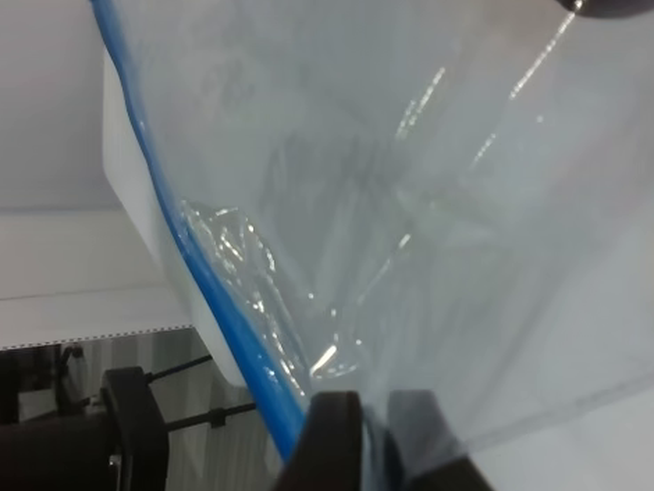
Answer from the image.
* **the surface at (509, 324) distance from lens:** 11.2 inches.
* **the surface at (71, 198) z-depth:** 42.9 inches.
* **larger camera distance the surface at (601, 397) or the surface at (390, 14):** The surface at (390, 14).
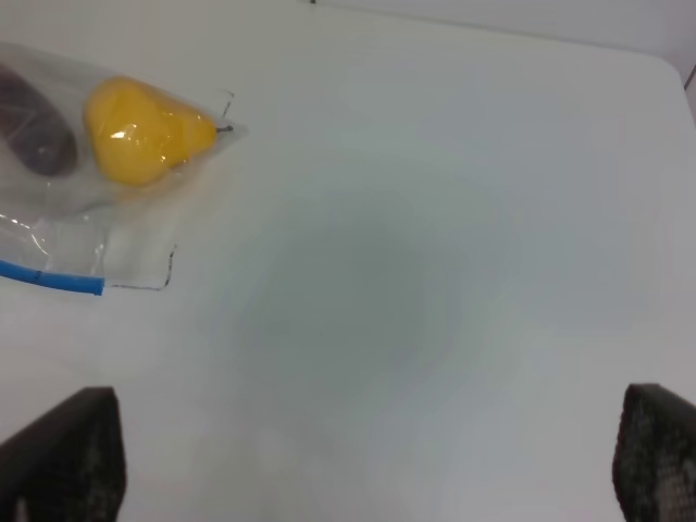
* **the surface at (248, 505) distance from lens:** 13.8 inches.
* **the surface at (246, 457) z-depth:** 14.5 inches.
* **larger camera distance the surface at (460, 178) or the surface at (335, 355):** The surface at (460, 178).
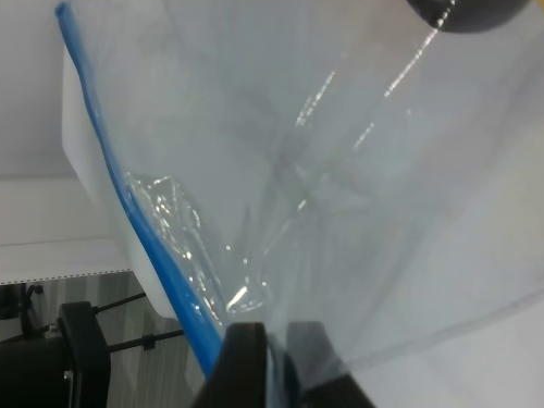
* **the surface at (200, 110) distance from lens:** 17.2 inches.
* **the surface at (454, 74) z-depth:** 10.1 inches.
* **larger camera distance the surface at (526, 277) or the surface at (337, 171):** The surface at (337, 171).
